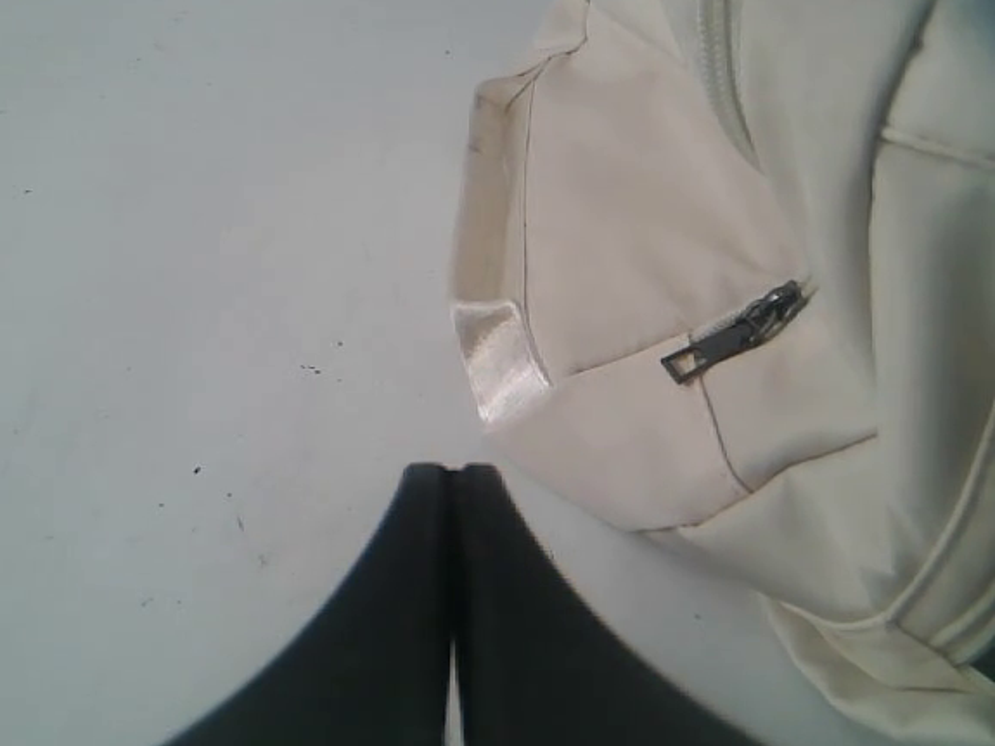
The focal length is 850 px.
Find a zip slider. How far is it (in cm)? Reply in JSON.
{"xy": [762, 321], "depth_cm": 22.7}
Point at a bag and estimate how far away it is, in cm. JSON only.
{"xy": [724, 263], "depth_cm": 24.8}
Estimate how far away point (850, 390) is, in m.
0.191
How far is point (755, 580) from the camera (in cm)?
21.7
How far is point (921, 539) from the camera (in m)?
0.166
